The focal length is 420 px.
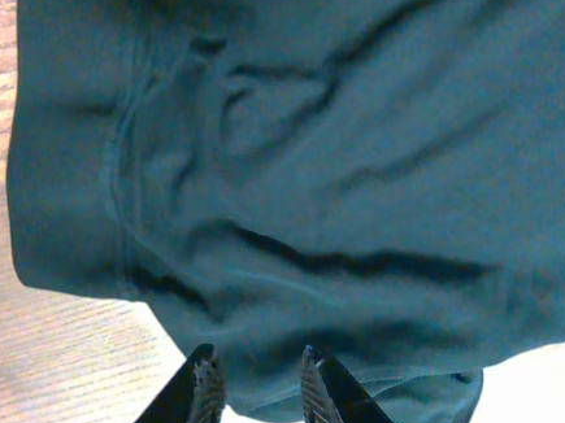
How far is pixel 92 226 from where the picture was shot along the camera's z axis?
10.12 inches

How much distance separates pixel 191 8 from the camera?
9.45 inches

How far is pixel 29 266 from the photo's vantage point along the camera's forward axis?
256 millimetres

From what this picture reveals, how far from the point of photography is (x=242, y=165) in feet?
0.864

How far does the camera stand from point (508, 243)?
0.304 metres

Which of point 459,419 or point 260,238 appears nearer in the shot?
point 260,238

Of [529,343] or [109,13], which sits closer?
[109,13]

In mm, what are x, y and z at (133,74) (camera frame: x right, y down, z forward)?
(-87, -80, 242)

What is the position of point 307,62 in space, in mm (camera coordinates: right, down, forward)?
(15, -90, 257)

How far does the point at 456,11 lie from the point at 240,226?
0.619 feet

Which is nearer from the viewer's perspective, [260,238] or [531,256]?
[260,238]

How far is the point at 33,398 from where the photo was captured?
0.274 m

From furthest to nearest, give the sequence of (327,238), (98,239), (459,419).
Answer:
(459,419), (327,238), (98,239)

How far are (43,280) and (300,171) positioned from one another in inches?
6.98

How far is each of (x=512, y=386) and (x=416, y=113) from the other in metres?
0.226

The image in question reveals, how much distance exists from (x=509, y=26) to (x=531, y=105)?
53mm

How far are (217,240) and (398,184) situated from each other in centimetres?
12.4

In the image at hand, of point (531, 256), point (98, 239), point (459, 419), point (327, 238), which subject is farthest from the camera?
point (459, 419)

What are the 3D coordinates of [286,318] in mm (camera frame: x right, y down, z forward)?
(2, 73, 289)

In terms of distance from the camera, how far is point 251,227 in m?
0.273

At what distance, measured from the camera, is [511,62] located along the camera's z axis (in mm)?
276

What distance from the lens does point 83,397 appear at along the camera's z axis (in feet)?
0.917

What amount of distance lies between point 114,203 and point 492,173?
248mm
